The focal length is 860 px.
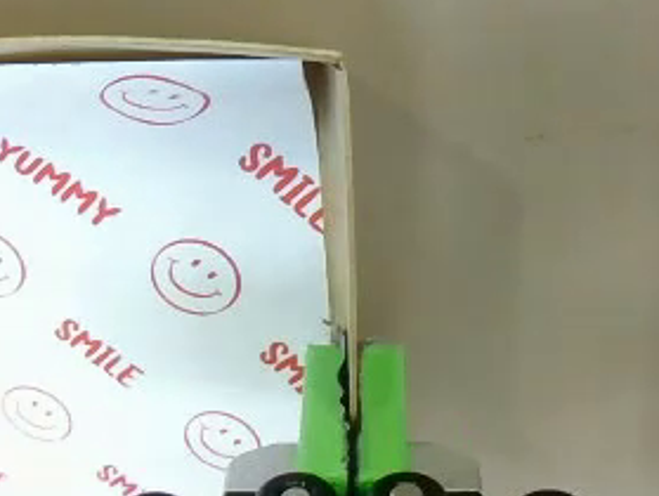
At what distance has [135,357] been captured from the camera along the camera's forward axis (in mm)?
162

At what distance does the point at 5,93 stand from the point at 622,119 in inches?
4.04

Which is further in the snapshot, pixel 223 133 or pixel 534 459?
pixel 534 459

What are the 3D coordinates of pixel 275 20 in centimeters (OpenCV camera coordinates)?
(-0.9, -3.7, 13.6)

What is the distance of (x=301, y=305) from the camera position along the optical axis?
15.0cm

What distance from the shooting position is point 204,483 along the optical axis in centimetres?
18.0

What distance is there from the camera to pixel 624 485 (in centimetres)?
17.8

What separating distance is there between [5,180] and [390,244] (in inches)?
2.74

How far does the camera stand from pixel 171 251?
0.15m

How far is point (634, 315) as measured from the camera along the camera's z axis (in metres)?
0.15

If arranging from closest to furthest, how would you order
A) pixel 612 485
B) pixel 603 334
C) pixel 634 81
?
pixel 634 81
pixel 603 334
pixel 612 485

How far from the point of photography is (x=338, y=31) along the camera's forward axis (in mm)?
136

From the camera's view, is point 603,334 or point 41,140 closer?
point 41,140

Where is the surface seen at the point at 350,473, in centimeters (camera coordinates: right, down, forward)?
(0.3, 3.3, 12.1)

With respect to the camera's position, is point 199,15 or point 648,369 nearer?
point 199,15

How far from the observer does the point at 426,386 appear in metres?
0.17

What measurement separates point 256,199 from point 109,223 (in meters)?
0.03

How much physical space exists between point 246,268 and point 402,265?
0.096ft

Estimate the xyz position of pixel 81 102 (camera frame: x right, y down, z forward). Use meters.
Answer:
(-0.040, -0.023, 0.132)

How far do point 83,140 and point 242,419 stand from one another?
6.5cm

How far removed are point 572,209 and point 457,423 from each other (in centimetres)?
5.5

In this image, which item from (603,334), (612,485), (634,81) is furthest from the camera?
(612,485)

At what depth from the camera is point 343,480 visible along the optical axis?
0.375ft
